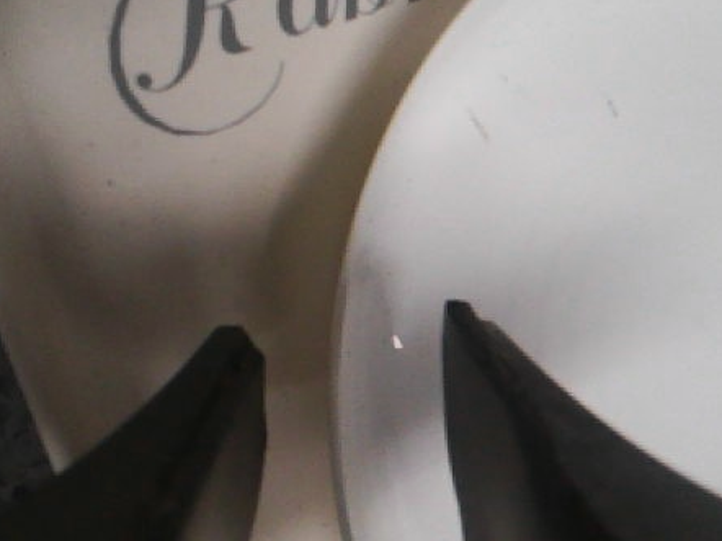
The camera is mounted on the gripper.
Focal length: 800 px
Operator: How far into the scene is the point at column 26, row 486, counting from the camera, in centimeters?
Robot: 12.9 cm.
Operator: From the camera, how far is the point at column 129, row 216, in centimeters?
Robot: 13.0 cm.
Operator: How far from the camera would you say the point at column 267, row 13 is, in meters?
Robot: 0.134 m.
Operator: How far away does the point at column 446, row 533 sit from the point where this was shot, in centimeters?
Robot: 15.4 cm.
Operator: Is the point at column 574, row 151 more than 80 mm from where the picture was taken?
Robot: Yes.
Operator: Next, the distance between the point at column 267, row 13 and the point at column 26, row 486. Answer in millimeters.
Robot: 85 mm.
